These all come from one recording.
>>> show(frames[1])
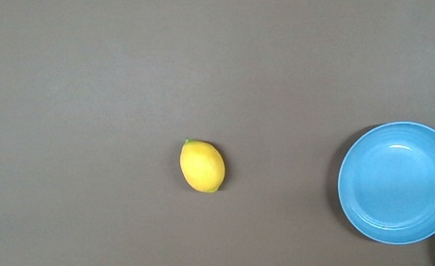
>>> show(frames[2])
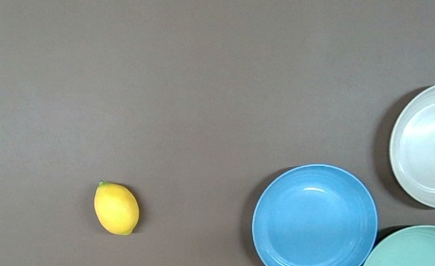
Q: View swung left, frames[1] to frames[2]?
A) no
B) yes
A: A
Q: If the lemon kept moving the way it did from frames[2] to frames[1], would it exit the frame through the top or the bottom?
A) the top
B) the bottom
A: A
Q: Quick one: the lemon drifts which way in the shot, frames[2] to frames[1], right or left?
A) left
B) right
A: B
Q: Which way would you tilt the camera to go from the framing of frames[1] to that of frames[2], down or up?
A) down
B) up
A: B
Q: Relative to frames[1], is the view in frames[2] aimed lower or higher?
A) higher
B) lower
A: A
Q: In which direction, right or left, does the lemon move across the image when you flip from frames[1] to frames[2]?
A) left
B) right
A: A
